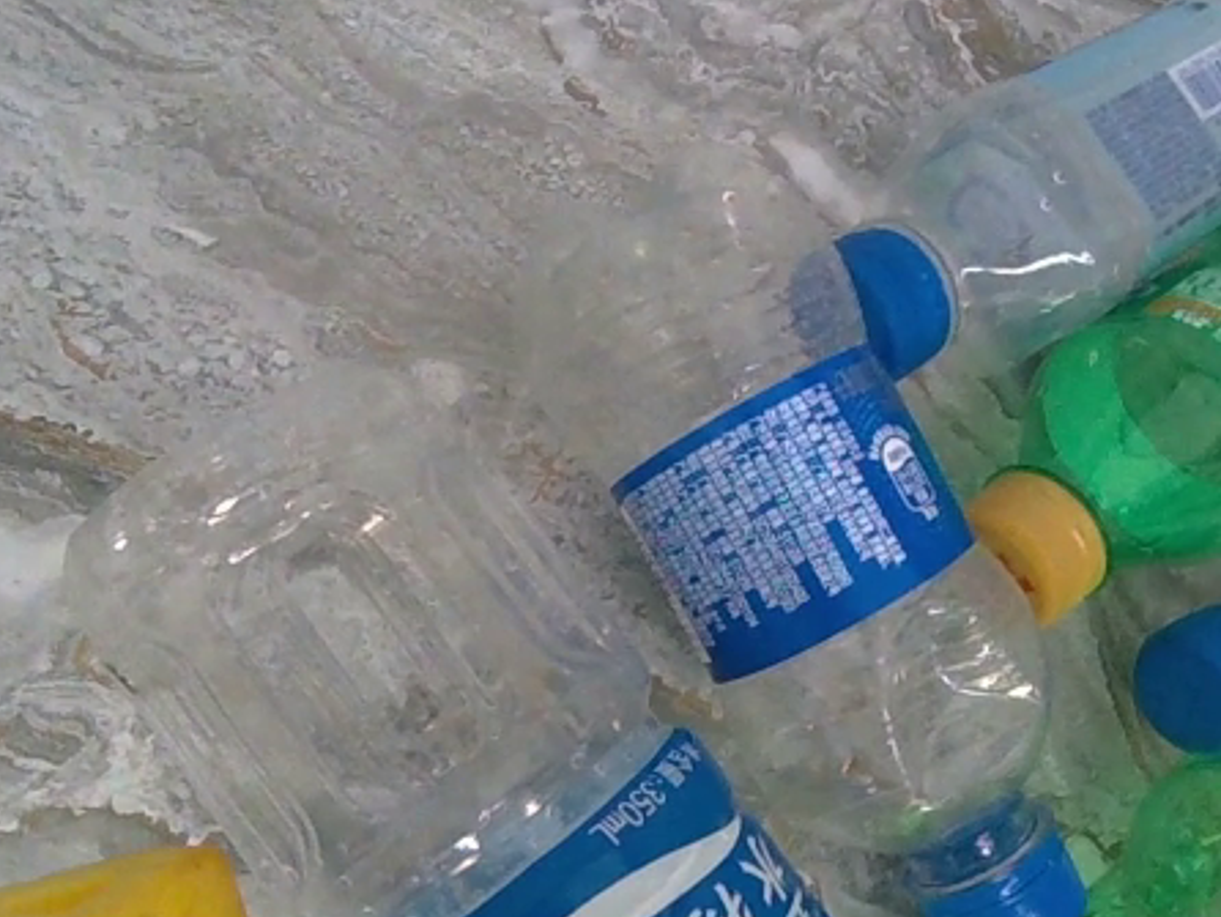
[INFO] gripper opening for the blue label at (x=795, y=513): 2.0 inches.
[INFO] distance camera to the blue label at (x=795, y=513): 7.0 inches.
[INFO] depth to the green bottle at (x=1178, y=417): 8.8 inches.
